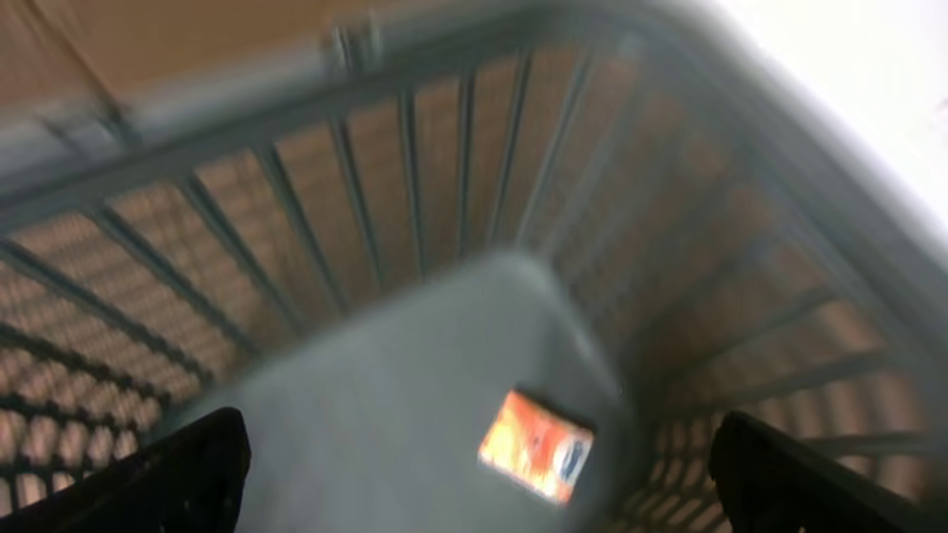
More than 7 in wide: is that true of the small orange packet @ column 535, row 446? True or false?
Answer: false
